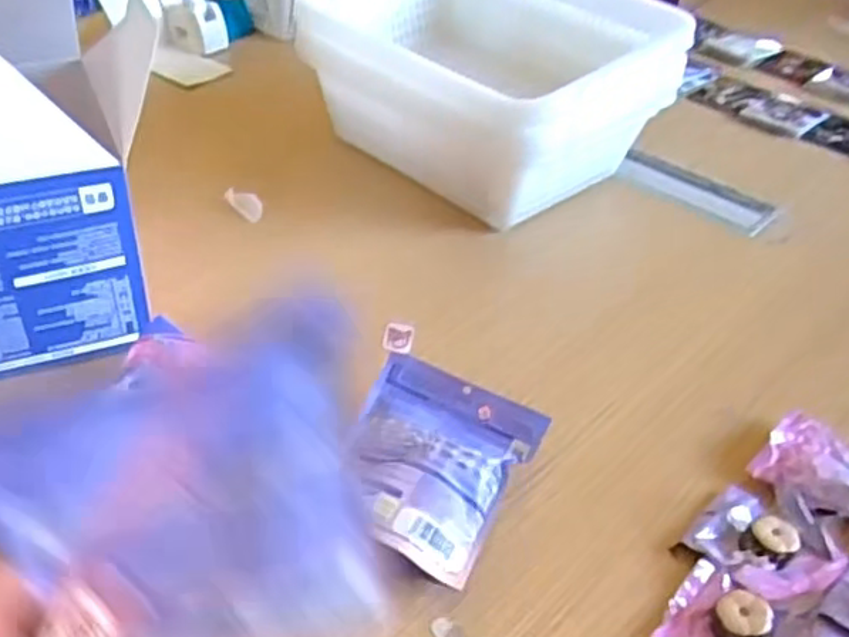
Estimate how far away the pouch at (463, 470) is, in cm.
61.4
